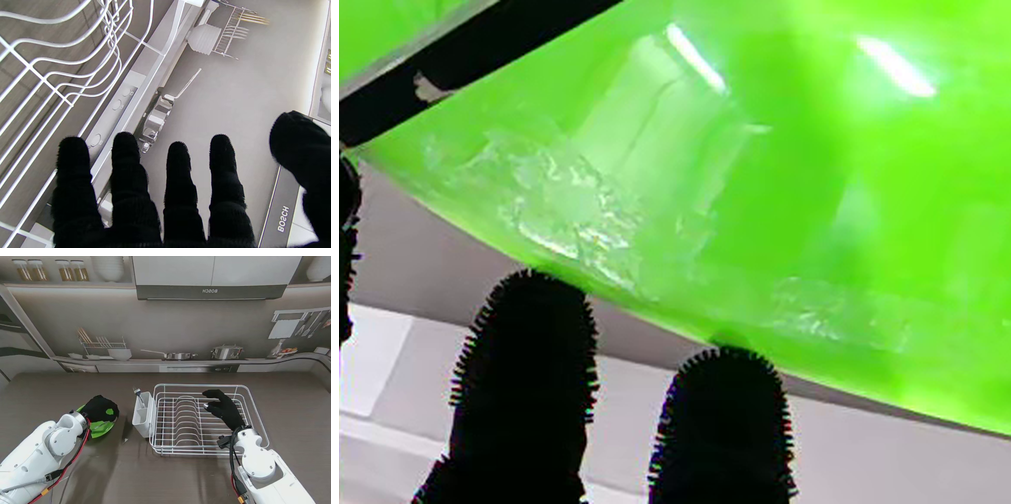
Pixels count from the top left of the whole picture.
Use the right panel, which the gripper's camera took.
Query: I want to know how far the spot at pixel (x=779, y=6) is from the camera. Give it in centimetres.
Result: I'd say 14.2 centimetres.
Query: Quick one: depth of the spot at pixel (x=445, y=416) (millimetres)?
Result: Roughly 434 millimetres from the viewpoint.
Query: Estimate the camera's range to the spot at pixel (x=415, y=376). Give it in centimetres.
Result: 44.8 centimetres, roughly.
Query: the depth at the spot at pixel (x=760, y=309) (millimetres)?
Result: Maybe 158 millimetres.
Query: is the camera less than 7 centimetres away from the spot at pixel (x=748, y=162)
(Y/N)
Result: N
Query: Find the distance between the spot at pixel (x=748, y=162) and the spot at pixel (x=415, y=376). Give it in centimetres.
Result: About 33.4 centimetres apart.
